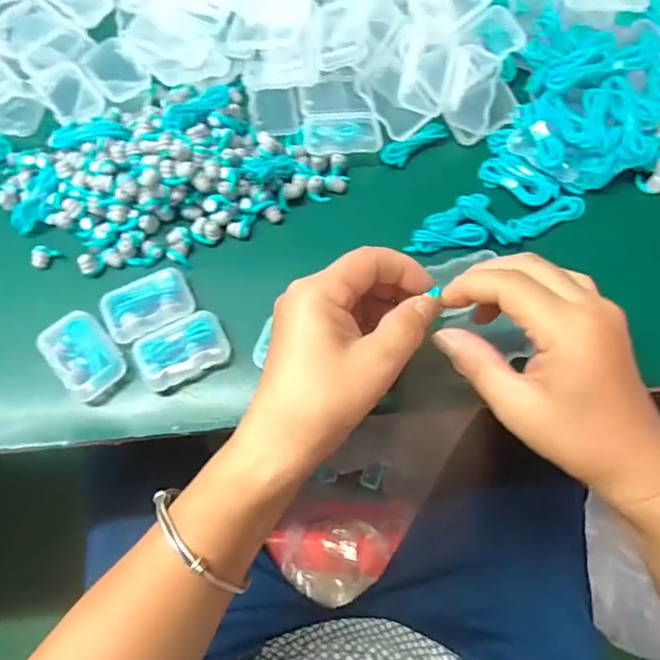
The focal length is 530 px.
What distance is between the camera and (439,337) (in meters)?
0.27

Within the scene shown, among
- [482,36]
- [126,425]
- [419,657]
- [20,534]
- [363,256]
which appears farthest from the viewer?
[20,534]

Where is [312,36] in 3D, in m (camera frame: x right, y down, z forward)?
(-0.013, -0.207, 0.372)

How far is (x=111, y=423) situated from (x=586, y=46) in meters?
0.41

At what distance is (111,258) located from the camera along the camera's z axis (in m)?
0.35

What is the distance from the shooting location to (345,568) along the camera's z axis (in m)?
0.51

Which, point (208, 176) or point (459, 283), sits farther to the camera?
point (208, 176)

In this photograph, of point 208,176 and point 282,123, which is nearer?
point 208,176

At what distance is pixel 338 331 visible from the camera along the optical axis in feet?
0.78

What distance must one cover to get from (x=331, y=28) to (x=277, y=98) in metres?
0.06

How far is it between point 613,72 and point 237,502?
377 millimetres

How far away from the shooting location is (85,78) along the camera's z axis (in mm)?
398

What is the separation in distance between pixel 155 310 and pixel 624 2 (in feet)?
1.25

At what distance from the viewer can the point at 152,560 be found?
24.5 cm

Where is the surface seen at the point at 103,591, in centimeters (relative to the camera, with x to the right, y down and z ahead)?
(-10.6, 12.2, 24.7)

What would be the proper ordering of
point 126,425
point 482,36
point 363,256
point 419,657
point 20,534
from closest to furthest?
point 363,256, point 126,425, point 419,657, point 482,36, point 20,534

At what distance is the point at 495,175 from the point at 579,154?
0.06 metres

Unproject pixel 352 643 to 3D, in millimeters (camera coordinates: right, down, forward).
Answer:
(16, 218, 367)

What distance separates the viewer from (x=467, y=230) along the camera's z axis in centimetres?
35.1

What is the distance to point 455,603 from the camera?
0.43 m

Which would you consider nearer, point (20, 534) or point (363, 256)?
point (363, 256)

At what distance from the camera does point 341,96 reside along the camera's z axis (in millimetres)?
408

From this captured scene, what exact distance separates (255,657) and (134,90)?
41.9 centimetres
